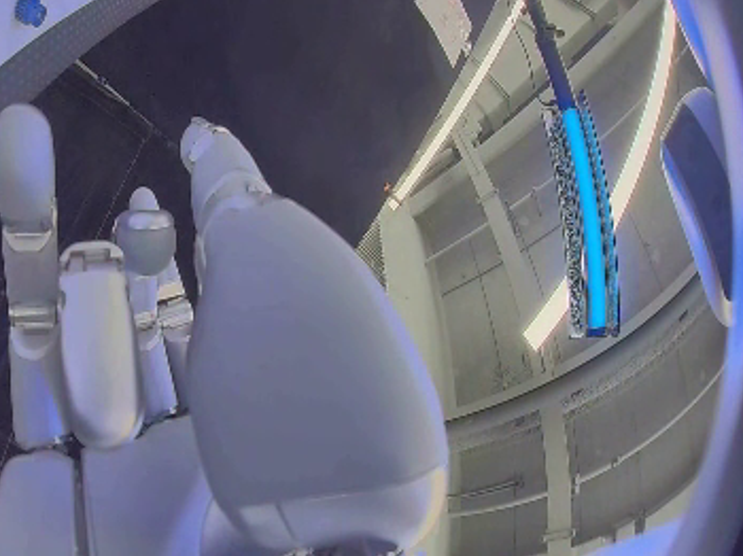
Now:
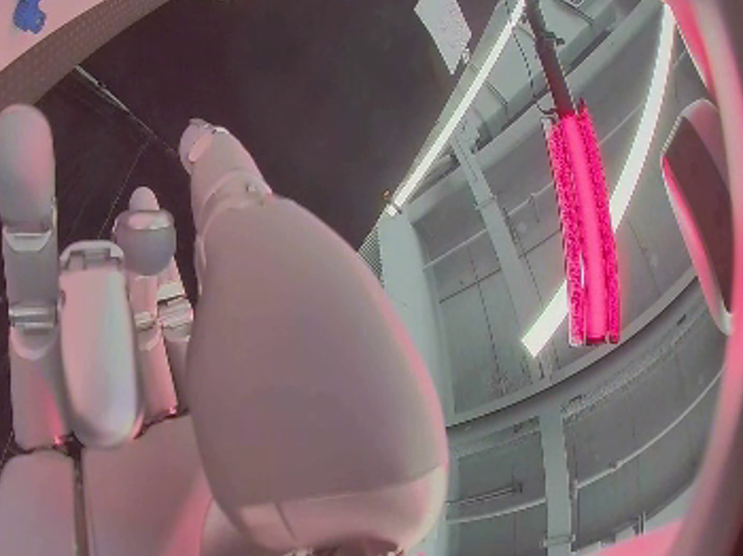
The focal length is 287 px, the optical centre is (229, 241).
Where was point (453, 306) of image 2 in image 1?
[454, 300]
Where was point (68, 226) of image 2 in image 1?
[69, 224]
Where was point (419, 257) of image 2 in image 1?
[421, 251]
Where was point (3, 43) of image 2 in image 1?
[4, 36]
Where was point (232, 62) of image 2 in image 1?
[232, 55]
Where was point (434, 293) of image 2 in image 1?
[435, 287]
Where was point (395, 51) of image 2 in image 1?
[396, 44]
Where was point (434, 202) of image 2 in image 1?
[435, 196]
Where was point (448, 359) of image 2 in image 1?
[450, 353]
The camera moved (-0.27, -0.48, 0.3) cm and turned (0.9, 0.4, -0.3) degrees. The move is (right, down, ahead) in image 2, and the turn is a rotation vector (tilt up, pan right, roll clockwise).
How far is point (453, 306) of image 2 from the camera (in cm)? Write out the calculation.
In image 1: (454, 300)
Lens distortion: too large to triangulate
Estimated depth ~ 231.2 cm
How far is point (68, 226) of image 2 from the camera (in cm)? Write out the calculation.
In image 1: (69, 224)
Lens distortion: too large to triangulate
Estimated depth ~ 73.3 cm
